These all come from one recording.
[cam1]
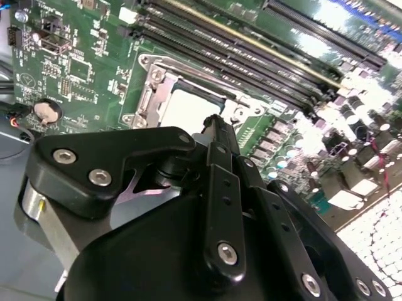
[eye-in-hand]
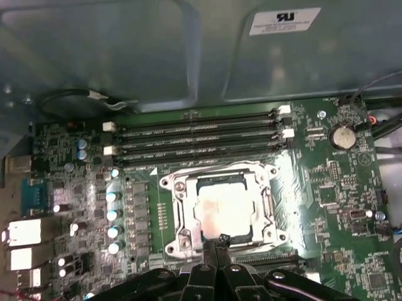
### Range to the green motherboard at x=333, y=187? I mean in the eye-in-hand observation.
21.9cm.

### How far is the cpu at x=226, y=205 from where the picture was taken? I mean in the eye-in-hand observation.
20.7cm.

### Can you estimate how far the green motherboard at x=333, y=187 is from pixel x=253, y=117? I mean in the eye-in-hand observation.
9.4cm.

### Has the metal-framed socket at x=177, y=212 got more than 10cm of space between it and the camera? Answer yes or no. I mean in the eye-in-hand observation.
Yes.

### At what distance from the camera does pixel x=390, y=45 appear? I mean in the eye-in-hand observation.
15.3cm.

